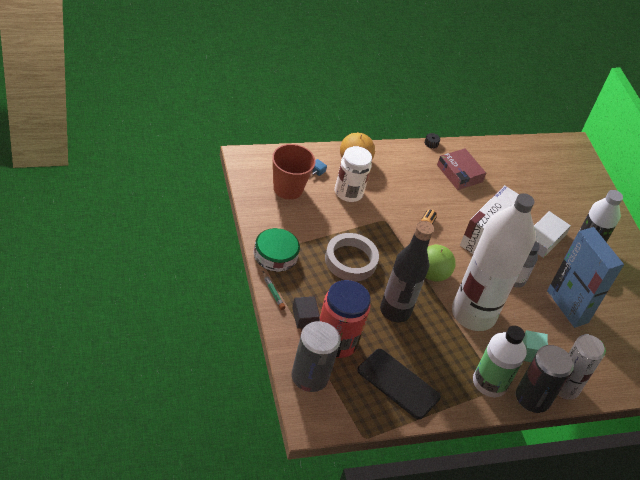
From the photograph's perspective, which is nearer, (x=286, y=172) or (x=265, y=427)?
(x=286, y=172)

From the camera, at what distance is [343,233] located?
194.0 cm

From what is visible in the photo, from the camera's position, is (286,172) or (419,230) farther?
(286,172)

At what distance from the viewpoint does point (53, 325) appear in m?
2.697

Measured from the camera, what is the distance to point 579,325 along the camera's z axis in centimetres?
191.1

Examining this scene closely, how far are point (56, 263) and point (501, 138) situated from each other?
52.28 inches

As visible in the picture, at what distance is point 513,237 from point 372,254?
1.064 feet

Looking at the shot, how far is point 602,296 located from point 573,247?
0.106 meters

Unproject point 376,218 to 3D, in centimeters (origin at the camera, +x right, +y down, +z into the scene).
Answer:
(11.4, -4.3, 201.5)

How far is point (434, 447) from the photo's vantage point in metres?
2.638

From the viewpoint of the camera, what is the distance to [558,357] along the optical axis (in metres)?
1.700

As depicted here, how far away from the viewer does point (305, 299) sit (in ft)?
5.935

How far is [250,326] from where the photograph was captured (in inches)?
110.23

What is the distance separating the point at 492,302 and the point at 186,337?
1166 mm

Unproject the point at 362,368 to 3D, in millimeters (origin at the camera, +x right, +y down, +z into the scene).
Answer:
(75, 225, 1758)

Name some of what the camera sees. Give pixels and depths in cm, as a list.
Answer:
- cup (291,164): 202.3 cm
- can (315,356): 163.6 cm

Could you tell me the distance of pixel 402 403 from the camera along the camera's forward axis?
172.4cm

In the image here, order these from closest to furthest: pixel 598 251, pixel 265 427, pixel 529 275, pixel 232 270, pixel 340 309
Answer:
pixel 340 309, pixel 598 251, pixel 529 275, pixel 265 427, pixel 232 270
